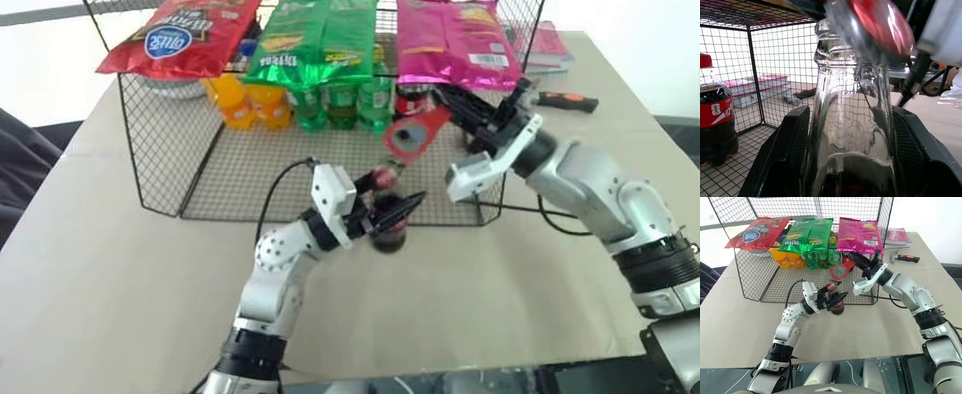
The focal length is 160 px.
Depth reading at the point at (754, 31)?
Answer:
31.2 cm
What distance separates the red-capped cola bottle at (714, 114) from the camera?
Answer:
20.7 cm
Which one is farther, camera-wise: the point at (752, 33) or the point at (926, 53)?
Answer:
the point at (752, 33)
Tell me if the point at (914, 146) is beyond 3 cm from the camera.
Answer:
yes
